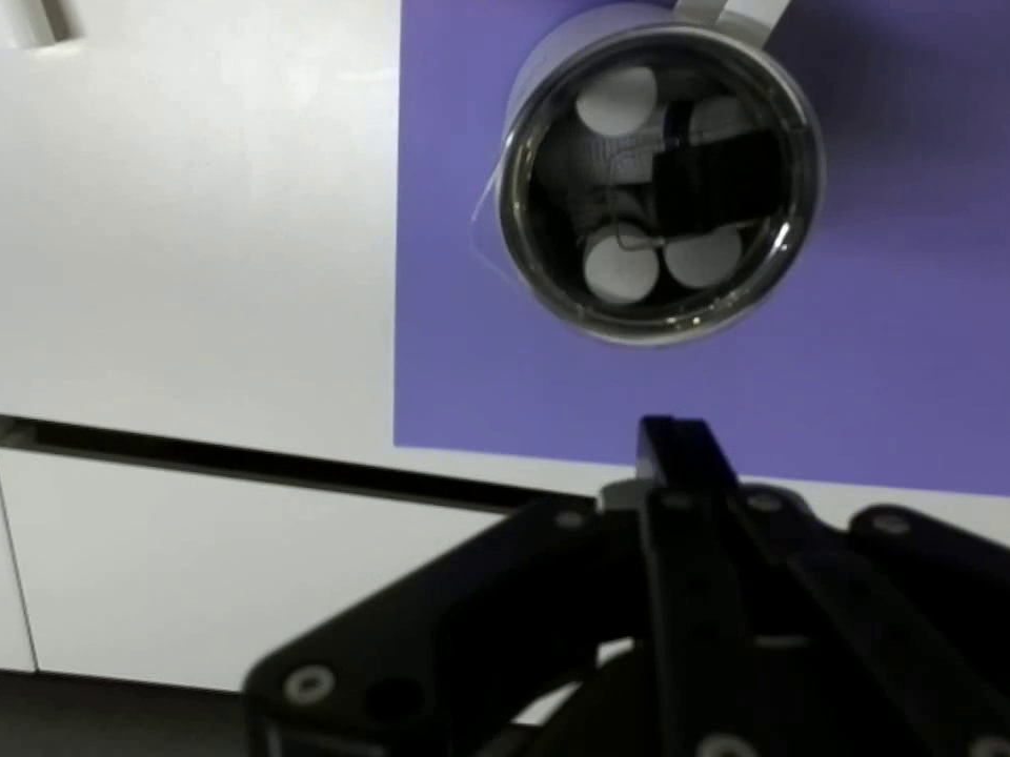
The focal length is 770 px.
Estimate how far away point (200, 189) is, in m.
0.301
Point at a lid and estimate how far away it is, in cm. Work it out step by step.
Position in the image: (577, 172)
Edge pixels: (520, 271), (800, 91)
Span in pixels = √((800 − 520)² + (271 − 91)²) = 333 px
Actual span ≈ 8.4 cm
Depth = focal length × actual span ÷ span in pixels = 770 × 8.4 ÷ 333 = 19.4 cm
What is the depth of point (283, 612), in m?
0.416
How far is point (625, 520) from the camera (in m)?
0.129
